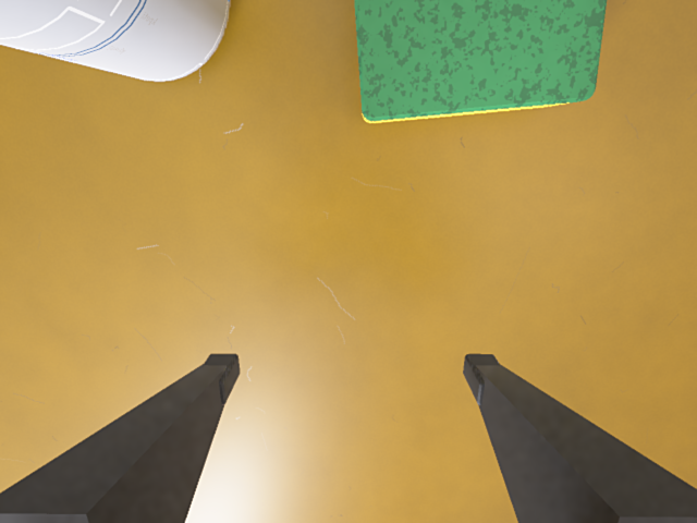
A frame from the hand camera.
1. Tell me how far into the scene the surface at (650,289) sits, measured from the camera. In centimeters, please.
Its depth is about 14 centimeters.
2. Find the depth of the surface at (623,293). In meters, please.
Estimated at 0.14 meters.
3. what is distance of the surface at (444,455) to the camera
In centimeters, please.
It's 17 centimeters away.
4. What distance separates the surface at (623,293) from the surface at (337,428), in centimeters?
It's about 14 centimeters.
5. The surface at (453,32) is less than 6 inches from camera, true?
Yes.
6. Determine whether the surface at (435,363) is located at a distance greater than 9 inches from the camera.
No.
